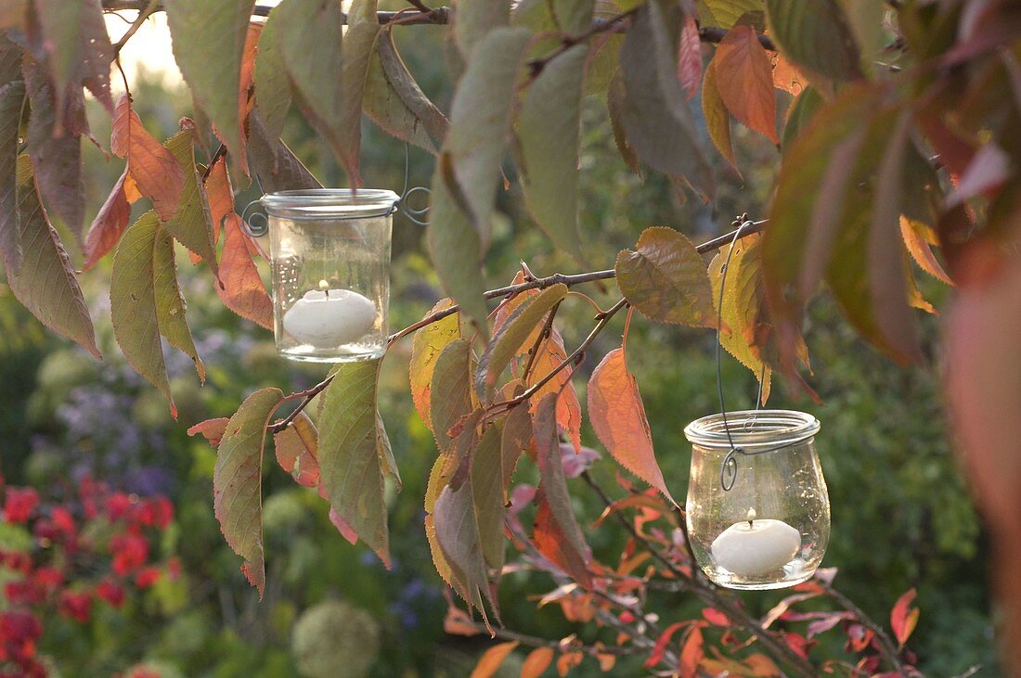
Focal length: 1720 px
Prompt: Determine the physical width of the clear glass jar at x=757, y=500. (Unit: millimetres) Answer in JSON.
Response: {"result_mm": 72}

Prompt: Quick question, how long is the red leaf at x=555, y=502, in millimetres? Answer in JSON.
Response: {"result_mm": 73}

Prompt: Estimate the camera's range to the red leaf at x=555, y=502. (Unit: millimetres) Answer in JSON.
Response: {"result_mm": 642}

